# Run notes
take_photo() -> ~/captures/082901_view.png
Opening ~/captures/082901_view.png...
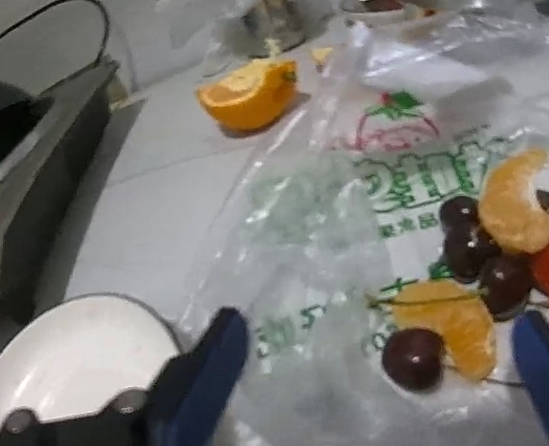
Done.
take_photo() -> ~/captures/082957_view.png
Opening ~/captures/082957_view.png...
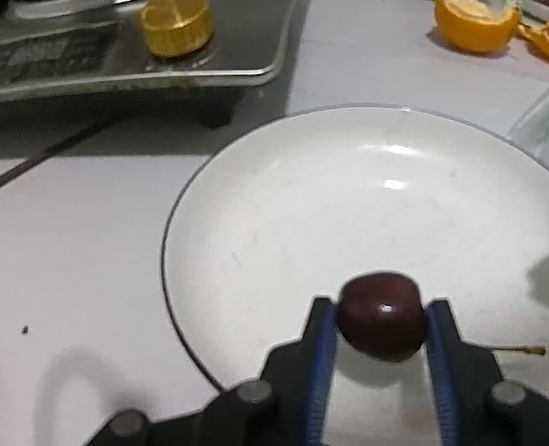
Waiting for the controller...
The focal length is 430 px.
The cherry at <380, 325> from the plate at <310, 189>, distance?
11.6 centimeters
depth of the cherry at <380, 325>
10.9 centimeters
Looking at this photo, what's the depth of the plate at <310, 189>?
21.5 centimeters
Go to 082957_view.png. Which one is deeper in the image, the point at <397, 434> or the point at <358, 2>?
the point at <358, 2>
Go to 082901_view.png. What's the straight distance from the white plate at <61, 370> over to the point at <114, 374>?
4.7 centimeters
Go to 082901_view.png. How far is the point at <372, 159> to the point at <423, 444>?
17.0 centimeters
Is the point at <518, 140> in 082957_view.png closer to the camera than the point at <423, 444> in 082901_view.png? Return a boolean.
false
